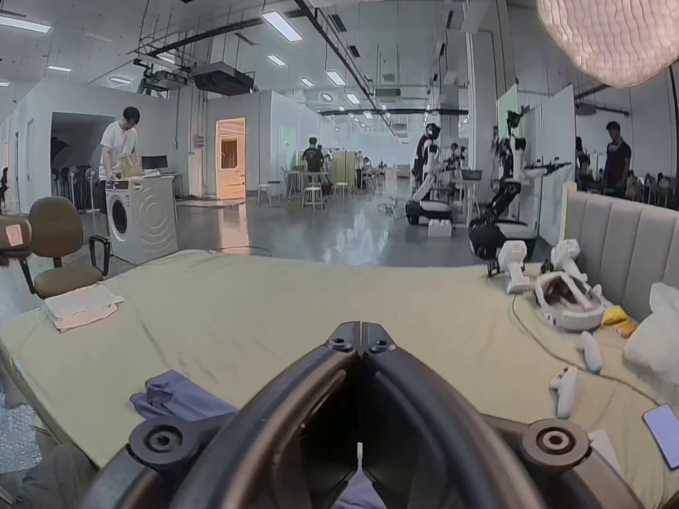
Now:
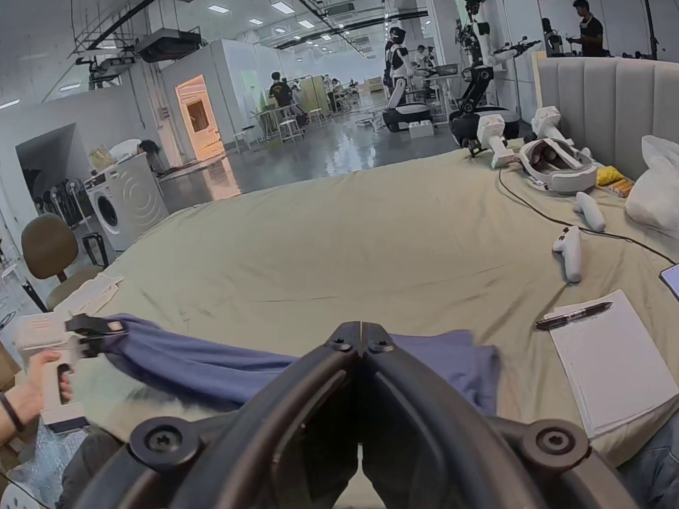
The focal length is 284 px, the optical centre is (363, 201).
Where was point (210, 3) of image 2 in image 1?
[271, 53]
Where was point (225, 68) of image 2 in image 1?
[267, 119]
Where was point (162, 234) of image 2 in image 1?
[172, 269]
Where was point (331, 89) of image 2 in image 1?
[361, 166]
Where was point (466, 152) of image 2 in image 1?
[484, 270]
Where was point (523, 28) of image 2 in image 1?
[557, 147]
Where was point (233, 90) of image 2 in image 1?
[270, 142]
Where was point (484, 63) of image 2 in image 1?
[513, 177]
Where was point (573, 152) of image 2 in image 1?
[586, 290]
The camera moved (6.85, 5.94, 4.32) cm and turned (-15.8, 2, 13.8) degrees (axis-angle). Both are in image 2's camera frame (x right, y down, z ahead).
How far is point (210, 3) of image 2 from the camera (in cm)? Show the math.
Match in image 1: (271, 53)
Lens distortion: too large to triangulate
Depth by eye ≈ 565.5 cm
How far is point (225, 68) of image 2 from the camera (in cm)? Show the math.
Match in image 1: (267, 119)
Lens distortion: too large to triangulate
Depth by eye ≈ 603.1 cm
